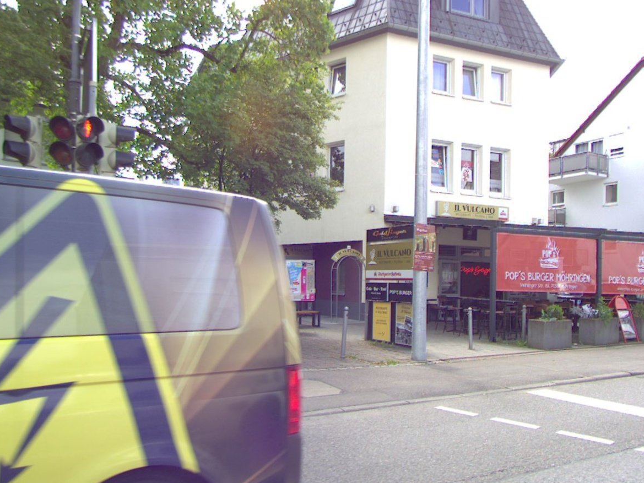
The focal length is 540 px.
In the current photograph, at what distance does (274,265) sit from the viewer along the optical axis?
2.61m

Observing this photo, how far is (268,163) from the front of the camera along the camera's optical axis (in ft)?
44.7

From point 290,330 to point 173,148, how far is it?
11098 mm

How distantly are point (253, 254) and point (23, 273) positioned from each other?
3.28 ft

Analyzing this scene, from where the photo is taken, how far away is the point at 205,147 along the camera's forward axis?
1206 cm

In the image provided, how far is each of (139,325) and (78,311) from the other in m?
0.24

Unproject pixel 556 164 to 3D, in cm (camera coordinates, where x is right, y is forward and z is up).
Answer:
(1370, 3343, 432)

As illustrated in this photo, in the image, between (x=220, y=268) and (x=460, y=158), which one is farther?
(x=460, y=158)

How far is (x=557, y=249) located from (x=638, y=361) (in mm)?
4338

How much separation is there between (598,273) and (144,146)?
39.3ft

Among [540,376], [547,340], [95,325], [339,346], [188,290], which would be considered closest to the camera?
[95,325]

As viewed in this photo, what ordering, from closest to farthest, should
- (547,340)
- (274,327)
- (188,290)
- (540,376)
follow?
(188,290), (274,327), (540,376), (547,340)

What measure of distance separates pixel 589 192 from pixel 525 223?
64.5 feet

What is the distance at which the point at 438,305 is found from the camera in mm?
18294

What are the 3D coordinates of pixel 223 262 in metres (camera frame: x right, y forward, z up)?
(-0.45, 2.45, -0.09)

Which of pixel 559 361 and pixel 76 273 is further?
pixel 559 361

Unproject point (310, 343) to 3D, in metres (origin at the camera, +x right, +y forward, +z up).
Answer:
(-0.06, 2.61, -0.48)

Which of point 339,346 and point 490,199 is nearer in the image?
point 339,346

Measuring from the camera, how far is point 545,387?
25.9ft

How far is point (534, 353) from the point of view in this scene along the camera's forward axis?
10789 millimetres

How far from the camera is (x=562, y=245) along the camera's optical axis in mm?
14366

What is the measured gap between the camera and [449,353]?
34.3 ft

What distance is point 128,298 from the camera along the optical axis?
7.10ft
